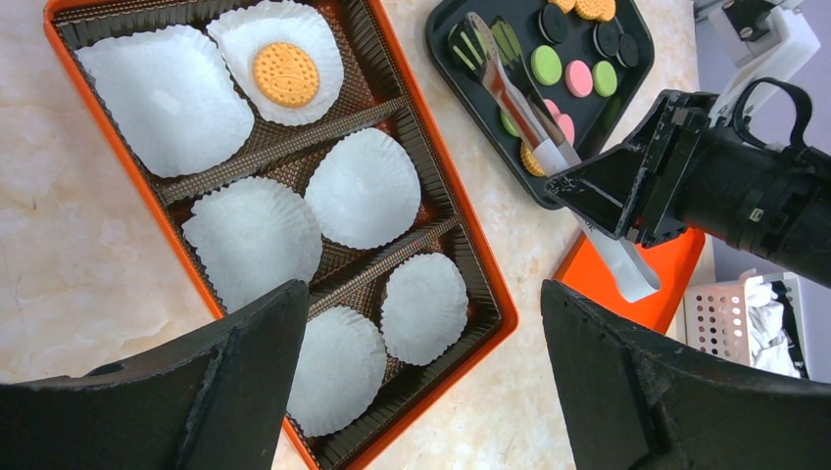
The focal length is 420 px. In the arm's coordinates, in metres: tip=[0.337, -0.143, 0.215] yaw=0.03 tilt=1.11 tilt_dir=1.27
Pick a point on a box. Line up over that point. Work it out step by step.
Box: pixel (501, 324)
Spot straight below the gripper: (278, 292)
Error right in the image ≈ 0.181 m
Error up in the image ≈ -0.028 m
Image right, in the arm's axes = (cos(yaw), sin(yaw)) = (cos(0.03), sin(0.03)) = (1.000, 0.030)
Image up, in the arm's axes = (-sin(yaw), cos(yaw)) = (-0.030, 1.000)
Move = error right · image right + error up · image up = 0.181 · (1.000, 0.030) + (-0.028) · (-0.030, 1.000) = (0.182, -0.023) m
Goal = tip + move = (0.337, -0.143) + (0.182, -0.023) = (0.519, -0.166) m
Distance to move = √(0.182² + (-0.023)²) = 0.183 m
Lined up to begin with (within 0.02 m)? 0.183 ≥ 0.02, so no
